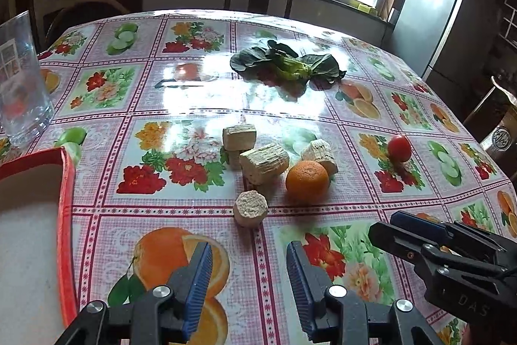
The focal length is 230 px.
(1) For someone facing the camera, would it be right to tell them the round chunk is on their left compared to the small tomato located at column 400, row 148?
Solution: no
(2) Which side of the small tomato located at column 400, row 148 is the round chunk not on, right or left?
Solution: right
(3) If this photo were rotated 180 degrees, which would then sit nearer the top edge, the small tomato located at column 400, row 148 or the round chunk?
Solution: the round chunk
